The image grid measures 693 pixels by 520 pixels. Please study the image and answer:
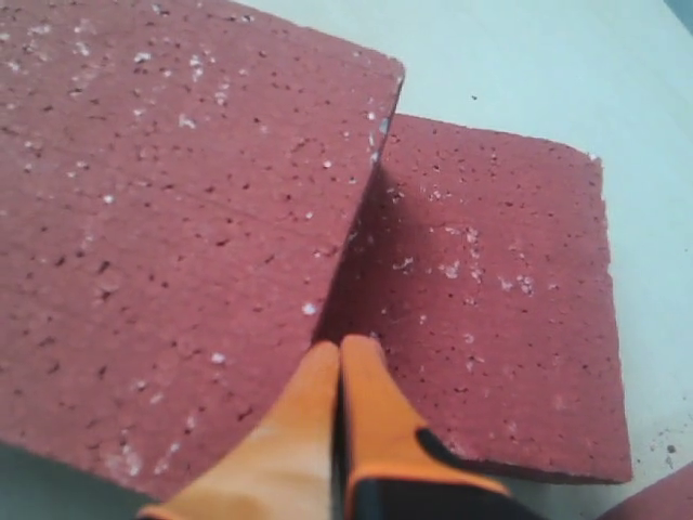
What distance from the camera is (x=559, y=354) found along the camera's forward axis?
0.174 meters

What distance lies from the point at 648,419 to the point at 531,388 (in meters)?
0.085

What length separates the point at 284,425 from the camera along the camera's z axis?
0.263ft

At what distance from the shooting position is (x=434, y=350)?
0.558 feet

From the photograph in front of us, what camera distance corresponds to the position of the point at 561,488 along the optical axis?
20.2 cm

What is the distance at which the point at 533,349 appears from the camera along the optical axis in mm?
174

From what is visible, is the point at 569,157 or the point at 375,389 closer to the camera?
the point at 375,389

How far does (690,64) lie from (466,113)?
14.9cm

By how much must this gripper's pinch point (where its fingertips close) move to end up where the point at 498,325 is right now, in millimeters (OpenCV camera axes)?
(51, -3, 56)

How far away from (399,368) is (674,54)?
27.3 centimetres

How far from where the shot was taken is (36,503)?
6.86 inches

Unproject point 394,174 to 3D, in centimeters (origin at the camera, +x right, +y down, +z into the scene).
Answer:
(1.8, -2.4, 20.1)

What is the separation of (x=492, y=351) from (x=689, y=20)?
28.5 centimetres

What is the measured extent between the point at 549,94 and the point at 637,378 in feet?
0.489

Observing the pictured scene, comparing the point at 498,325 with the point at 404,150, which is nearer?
the point at 498,325

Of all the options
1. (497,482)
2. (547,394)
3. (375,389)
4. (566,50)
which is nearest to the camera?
(375,389)

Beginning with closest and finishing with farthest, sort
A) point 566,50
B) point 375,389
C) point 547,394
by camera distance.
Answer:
1. point 375,389
2. point 547,394
3. point 566,50

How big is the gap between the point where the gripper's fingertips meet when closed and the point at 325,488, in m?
0.055

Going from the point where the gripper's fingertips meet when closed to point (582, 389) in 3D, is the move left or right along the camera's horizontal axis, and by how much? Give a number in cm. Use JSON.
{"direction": "right", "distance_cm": 7.5}

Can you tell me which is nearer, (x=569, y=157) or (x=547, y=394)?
(x=547, y=394)

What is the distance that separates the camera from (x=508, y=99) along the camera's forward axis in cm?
28.1

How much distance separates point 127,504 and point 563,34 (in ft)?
1.028

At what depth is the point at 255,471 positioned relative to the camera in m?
0.068

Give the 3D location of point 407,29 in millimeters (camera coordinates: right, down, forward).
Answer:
(34, -114, 293)

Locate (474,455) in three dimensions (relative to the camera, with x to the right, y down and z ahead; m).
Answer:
(0.038, 0.064, 0.157)

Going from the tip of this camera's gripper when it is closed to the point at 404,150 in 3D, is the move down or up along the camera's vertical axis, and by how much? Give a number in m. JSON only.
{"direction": "up", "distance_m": 0.066}

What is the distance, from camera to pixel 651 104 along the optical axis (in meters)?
0.294
